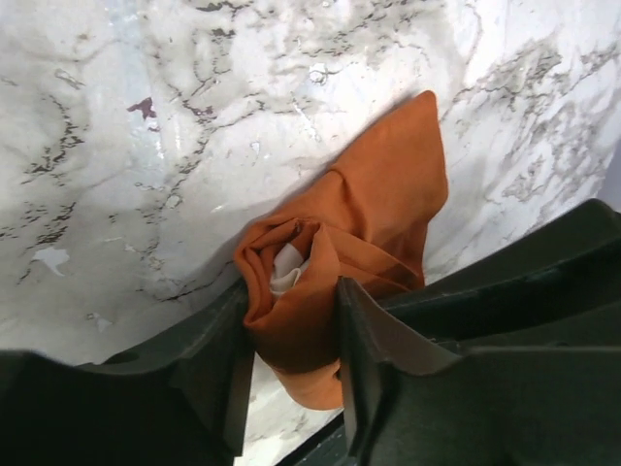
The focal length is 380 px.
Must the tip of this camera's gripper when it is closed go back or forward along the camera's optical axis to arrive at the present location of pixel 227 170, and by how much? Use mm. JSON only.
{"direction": "back", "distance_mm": 23}

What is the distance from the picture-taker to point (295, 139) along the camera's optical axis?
140 millimetres

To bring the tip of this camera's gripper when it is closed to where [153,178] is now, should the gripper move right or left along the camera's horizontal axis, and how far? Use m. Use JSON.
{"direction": "left", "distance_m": 0.040}

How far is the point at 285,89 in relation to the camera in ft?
0.422

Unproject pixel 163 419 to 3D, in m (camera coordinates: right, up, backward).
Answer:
(-0.023, -0.028, -0.058)

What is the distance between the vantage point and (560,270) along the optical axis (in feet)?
0.509

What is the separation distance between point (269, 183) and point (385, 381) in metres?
0.100

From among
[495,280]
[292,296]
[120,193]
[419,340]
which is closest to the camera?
[419,340]

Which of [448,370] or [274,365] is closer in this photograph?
[448,370]

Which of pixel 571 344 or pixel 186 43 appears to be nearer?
pixel 186 43

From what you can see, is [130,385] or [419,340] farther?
[419,340]

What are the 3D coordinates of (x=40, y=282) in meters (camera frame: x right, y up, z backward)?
(-0.074, -0.012, -0.101)

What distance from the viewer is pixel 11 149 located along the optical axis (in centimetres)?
8.6

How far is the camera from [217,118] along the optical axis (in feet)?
0.382

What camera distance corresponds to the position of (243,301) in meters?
0.116

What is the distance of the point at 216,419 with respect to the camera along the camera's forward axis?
0.086m

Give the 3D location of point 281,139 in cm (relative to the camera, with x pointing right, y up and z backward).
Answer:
(-1.1, 3.5, -13.5)

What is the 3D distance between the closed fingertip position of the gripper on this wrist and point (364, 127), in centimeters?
7.2

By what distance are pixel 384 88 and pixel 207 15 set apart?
0.271ft

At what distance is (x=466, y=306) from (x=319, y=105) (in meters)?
0.105

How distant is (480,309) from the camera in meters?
0.170

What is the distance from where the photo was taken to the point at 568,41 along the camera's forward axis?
0.265 m

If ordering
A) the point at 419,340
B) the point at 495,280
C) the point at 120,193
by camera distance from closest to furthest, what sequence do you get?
the point at 419,340 → the point at 120,193 → the point at 495,280

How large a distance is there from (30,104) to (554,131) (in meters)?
0.360

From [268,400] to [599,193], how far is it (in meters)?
0.599

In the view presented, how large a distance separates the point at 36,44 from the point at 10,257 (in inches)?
2.02

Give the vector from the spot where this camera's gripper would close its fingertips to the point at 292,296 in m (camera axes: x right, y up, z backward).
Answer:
(-0.001, -0.001, 0.018)
